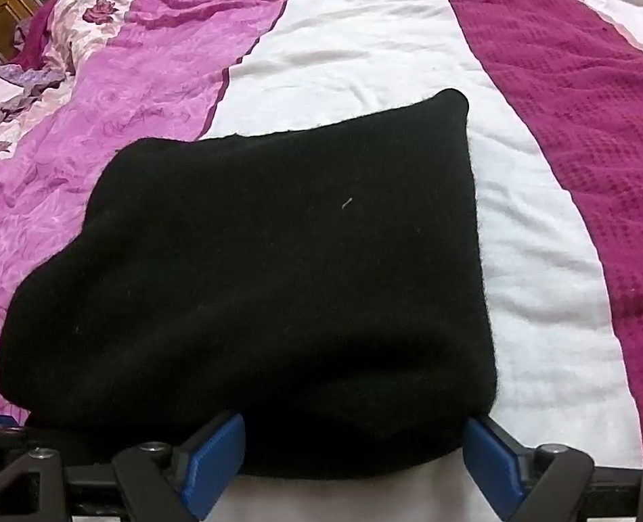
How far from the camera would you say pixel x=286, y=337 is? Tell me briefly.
The distance from the camera to pixel x=286, y=337 is 14.6cm.
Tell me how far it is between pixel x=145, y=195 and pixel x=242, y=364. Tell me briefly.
The direct distance between pixel x=145, y=195 and pixel x=242, y=364 works out to 10.3cm.
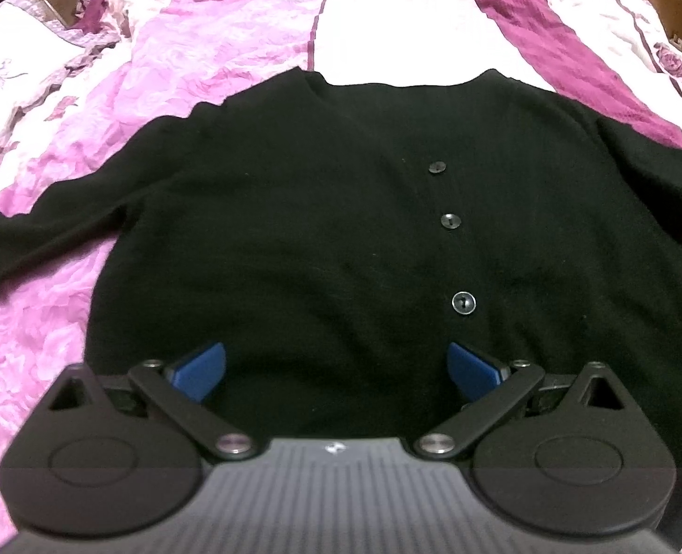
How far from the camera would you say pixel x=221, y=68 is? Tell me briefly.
The distance from the camera to pixel x=221, y=68 is 38.5cm.
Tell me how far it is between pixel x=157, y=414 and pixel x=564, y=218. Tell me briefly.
The direct distance between pixel x=157, y=414 and pixel x=564, y=218 works out to 24.4cm.
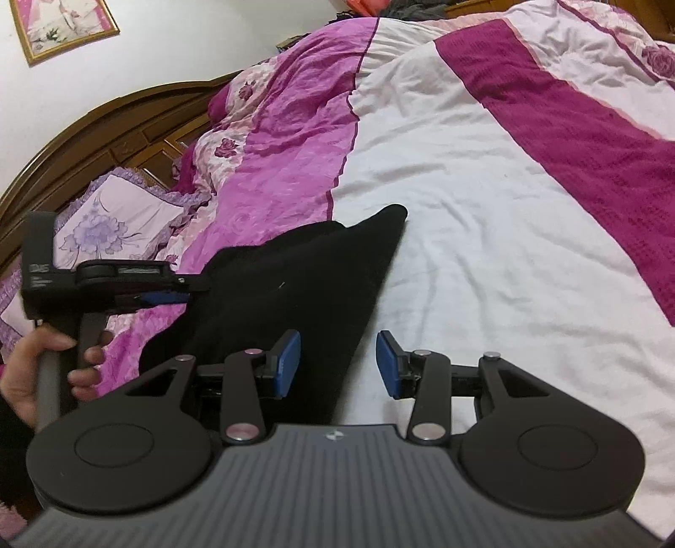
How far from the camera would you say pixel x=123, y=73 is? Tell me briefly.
The distance from the camera to pixel x=123, y=73 is 110.2cm.
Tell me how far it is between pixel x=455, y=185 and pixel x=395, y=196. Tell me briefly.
The direct distance between pixel x=455, y=185 and pixel x=395, y=196 works out to 8.7cm.
